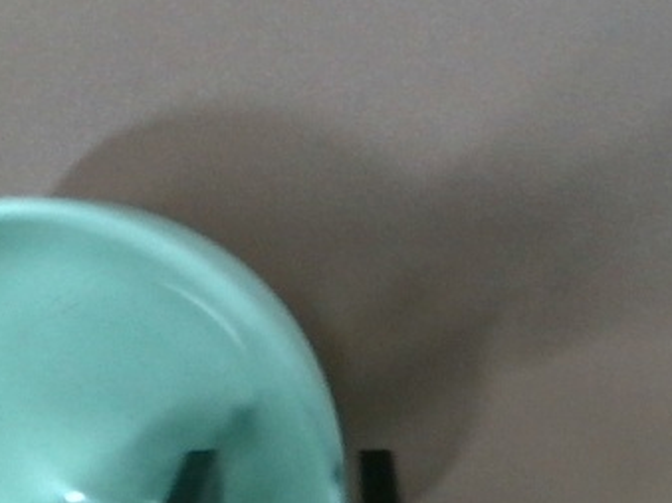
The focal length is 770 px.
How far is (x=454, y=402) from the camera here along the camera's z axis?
214mm

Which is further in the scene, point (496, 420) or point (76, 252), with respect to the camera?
point (496, 420)

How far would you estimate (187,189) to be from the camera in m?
0.207

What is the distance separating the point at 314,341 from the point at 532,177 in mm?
74

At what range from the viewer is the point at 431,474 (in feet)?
0.729

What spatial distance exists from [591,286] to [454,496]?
73mm

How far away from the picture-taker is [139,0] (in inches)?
7.67

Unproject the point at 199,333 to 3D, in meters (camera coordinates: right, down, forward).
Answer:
(-0.034, 0.020, 0.191)

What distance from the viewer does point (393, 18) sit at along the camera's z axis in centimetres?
18.7

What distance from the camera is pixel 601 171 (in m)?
0.190

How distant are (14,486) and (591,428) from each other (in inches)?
6.08

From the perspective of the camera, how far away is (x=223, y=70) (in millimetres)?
197

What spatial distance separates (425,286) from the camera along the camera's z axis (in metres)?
0.206

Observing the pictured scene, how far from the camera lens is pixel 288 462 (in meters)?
0.190

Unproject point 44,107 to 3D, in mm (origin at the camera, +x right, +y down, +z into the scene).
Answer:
(-79, -39, 207)

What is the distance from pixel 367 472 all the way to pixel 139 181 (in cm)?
10.4

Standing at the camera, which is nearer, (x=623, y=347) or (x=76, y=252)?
(x=76, y=252)

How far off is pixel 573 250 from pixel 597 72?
0.149 feet

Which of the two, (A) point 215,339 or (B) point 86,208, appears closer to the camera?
(B) point 86,208

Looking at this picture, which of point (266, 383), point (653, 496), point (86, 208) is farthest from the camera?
point (653, 496)

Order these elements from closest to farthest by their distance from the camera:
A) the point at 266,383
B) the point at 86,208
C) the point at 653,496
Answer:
the point at 86,208, the point at 266,383, the point at 653,496

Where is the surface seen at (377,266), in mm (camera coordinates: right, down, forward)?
(11, 4, 206)

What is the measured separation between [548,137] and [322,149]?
5.7 centimetres
